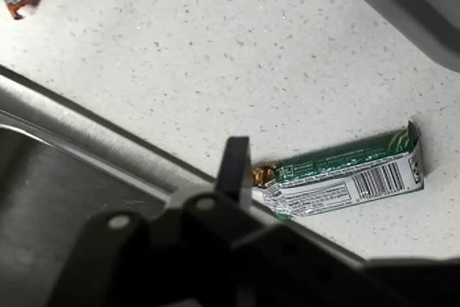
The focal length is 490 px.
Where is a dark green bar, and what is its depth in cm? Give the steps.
Pixel: (346, 173)
Endpoints: (330, 146), (348, 206)
Span in pixels = sqrt((348 - 330)^2 + (206 - 146)^2) = 63 px
Real span: about 4.5 cm
Distance from the camera = focal length * real span / span in pixels = 490 * 4.5 / 63 = 35.0 cm
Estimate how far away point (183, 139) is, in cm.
34.6
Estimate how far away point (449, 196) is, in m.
0.368
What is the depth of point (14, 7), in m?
0.276
